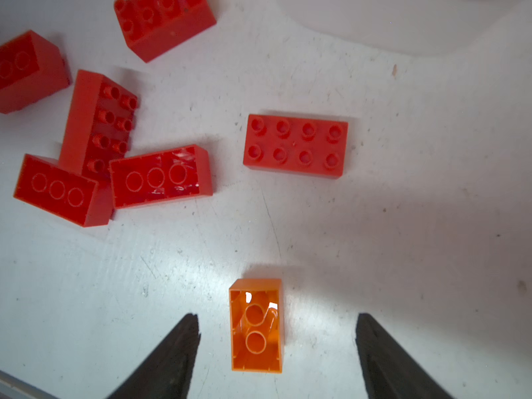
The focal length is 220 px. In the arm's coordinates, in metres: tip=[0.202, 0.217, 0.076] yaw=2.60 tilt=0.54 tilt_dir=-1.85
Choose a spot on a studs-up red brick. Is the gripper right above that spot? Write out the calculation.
Studs-up red brick: at (159, 24)
Spot straight below the gripper: (284, 283)
Offset right in the image ~ -0.086 m
Offset up in the image ~ 0.168 m
Image right, in the arm's axes = (cos(yaw), sin(yaw)) = (cos(2.60), sin(2.60)) = (-0.857, 0.516)
Image up, in the arm's axes = (-sin(yaw), cos(yaw)) = (-0.516, -0.857)
Move = offset right * image right + offset up * image up = -0.086 * (-0.857, 0.516) + 0.168 * (-0.516, -0.857) = (-0.013, -0.188) m
New position = tip + move = (0.202, 0.217) + (-0.013, -0.188) = (0.189, 0.029) m
Length of the move = sqrt((-0.013)**2 + (-0.188)**2) = 0.188 m
Lined up (within 0.02 m)? 0.188 >= 0.02, so no
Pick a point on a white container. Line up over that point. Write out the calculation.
White container: at (412, 27)
Spot straight below the gripper: (284, 283)
Offset right in the image ~ 0.086 m
Offset up in the image ~ 0.160 m
Image right, in the arm's axes = (cos(yaw), sin(yaw)) = (cos(2.60), sin(2.60)) = (-0.857, 0.516)
Image up, in the arm's axes = (-sin(yaw), cos(yaw)) = (-0.516, -0.857)
Move = offset right * image right + offset up * image up = 0.086 * (-0.857, 0.516) + 0.160 * (-0.516, -0.857) = (-0.156, -0.093) m
New position = tip + move = (0.202, 0.217) + (-0.156, -0.093) = (0.046, 0.124) m
Length of the move = sqrt((-0.156)**2 + (-0.093)**2) = 0.182 m
Already lined up (within 0.02 m)? 0.182 >= 0.02, so no
